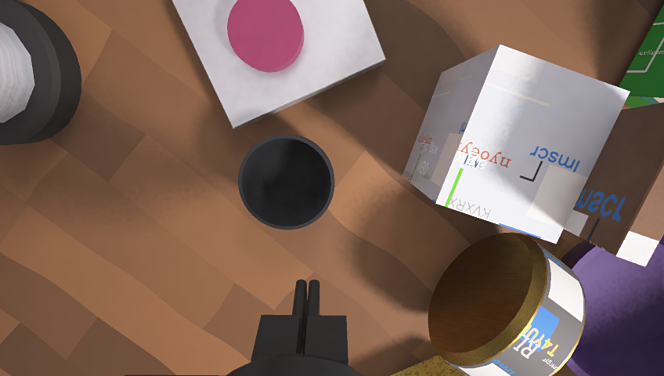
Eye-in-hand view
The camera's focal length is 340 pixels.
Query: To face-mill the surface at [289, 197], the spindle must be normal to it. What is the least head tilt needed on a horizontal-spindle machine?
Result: 90°
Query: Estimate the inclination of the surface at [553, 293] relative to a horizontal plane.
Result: 37°
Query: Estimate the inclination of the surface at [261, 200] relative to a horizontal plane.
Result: 82°
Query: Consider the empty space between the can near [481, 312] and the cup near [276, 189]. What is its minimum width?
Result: 9.6 centimeters
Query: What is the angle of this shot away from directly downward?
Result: 11°
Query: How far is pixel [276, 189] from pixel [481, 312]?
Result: 14.1 centimeters
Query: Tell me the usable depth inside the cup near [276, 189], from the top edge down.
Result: 3.5 centimeters
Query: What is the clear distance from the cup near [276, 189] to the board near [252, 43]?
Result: 1.5 centimeters
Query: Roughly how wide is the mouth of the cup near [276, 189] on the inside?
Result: 5.0 centimeters
